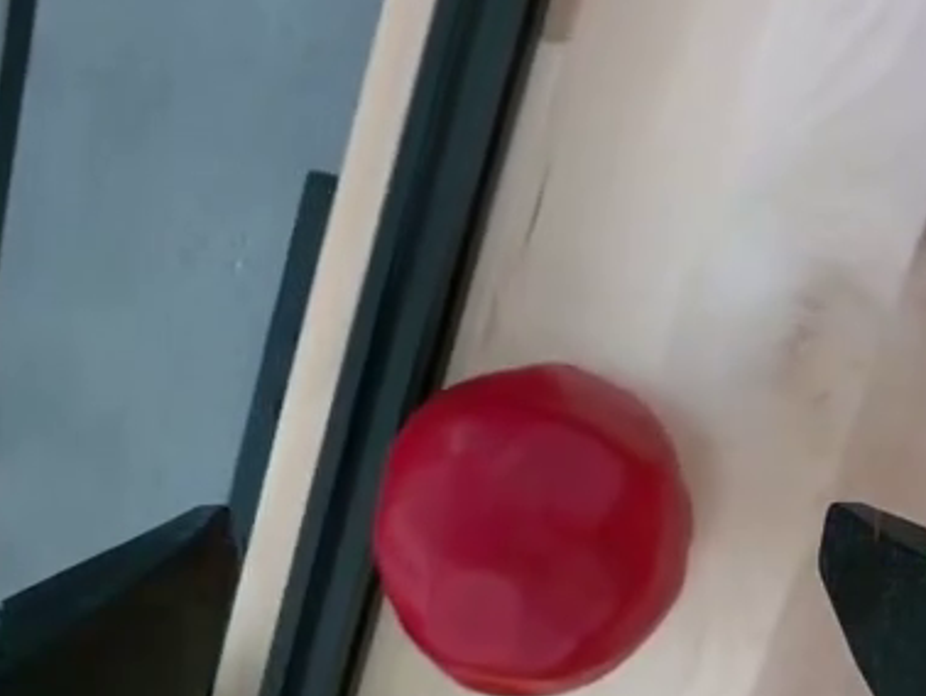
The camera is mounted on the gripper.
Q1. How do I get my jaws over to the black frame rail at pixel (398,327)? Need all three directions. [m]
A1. left by 0.024 meters, up by 0.009 meters, forward by 0.089 meters

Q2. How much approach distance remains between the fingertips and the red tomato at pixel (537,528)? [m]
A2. approximately 0.028 meters

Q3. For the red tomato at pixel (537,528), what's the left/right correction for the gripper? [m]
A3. right by 0.004 meters

